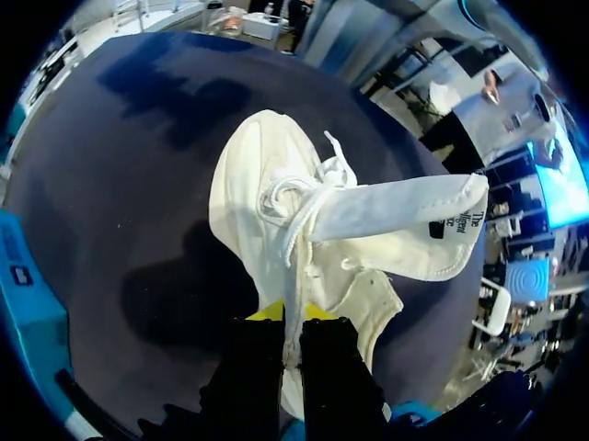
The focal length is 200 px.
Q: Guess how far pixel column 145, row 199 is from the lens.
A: I'd say 200 mm.
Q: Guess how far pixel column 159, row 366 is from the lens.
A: I'd say 165 mm.
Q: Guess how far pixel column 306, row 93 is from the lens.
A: I'd say 301 mm.
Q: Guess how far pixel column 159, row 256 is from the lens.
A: I'd say 197 mm.
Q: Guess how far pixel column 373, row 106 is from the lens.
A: I'd say 351 mm.
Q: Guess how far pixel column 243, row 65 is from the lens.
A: I'd say 276 mm.
